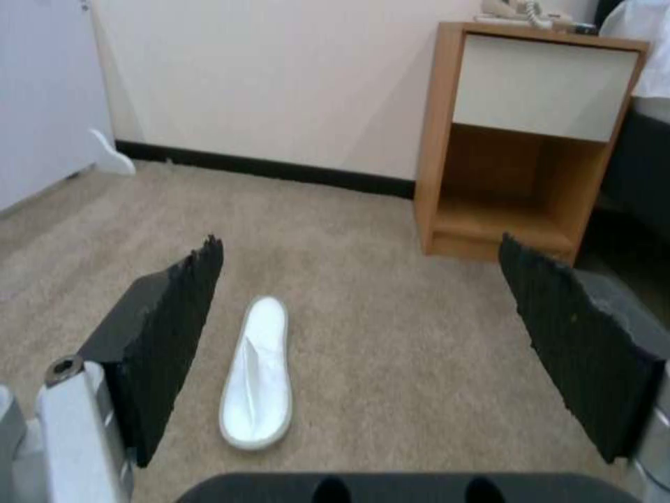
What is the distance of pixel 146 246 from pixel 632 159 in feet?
3.837

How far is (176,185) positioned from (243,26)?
446 mm

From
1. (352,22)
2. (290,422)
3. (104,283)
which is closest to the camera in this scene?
(290,422)

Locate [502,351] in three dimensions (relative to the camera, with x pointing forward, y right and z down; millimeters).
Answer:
(696, 338, 157)

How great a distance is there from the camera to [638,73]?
2.392 feet

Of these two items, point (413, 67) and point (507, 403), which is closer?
point (507, 403)

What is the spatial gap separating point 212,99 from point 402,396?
3.231 feet

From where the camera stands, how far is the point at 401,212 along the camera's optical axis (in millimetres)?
1140

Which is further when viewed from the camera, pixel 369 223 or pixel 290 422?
pixel 369 223

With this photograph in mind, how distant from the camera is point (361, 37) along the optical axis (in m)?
1.056

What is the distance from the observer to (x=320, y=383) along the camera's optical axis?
59.9 cm

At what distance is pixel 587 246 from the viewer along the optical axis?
0.997 m

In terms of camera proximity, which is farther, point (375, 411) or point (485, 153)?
point (485, 153)

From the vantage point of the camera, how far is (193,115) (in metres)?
1.202

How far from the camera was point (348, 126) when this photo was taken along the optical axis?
1.164 meters

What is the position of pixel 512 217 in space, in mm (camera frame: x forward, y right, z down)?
(997, 514, -71)

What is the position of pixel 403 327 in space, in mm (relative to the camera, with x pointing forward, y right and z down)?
(725, 140, 123)

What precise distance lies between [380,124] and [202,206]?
1.999 ft

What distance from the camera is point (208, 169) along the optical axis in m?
1.266

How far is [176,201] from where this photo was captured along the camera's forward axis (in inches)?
41.56

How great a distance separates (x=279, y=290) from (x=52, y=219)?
2.184 feet

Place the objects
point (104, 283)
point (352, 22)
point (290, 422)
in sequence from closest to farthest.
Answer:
point (290, 422) < point (104, 283) < point (352, 22)

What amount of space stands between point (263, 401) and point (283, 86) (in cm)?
84.7
